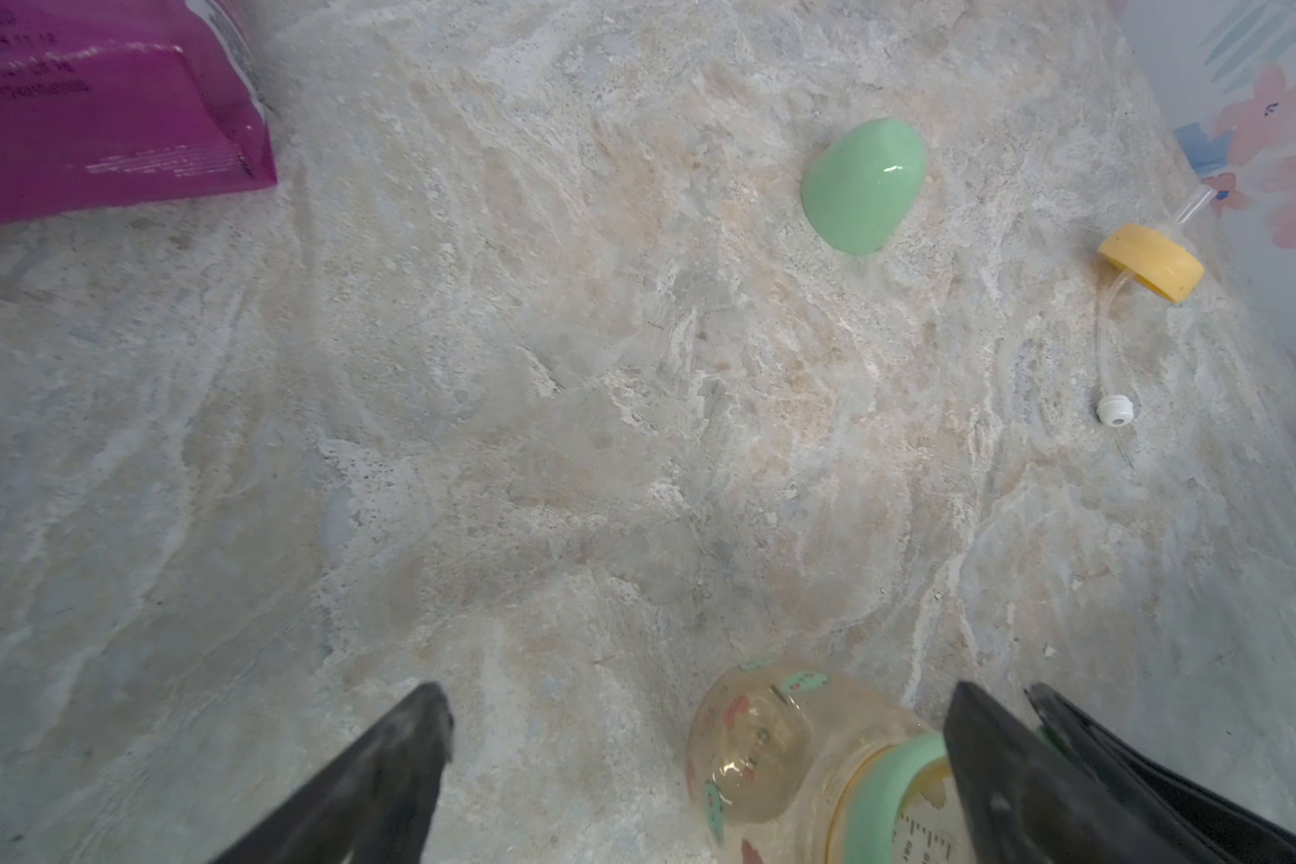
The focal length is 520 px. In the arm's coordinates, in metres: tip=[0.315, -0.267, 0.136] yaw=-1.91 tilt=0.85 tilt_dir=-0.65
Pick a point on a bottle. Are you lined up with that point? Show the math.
Bottle: pixel (816, 769)
Spot straight below the gripper: (602, 646)
Gap right in the image: about 0.044 m
Gap up in the image: about -0.024 m
Image right, in the arm's axes = (cos(yaw), sin(yaw)) = (cos(-1.91), sin(-1.91)) = (-0.333, -0.943)
Image up, in the arm's axes = (-sin(yaw), cos(yaw)) = (0.943, -0.333)
Move = gap right * image right + gap up * image up = 0.044 * (-0.333, -0.943) + (-0.024) * (0.943, -0.333) = (-0.037, -0.033) m
Goal = tip + move = (0.315, -0.267) + (-0.037, -0.033) = (0.278, -0.300) m
Length of the move = sqrt((-0.037)^2 + (-0.033)^2) = 0.050 m
Lined up (within 0.02 m)? 0.050 >= 0.02, so no
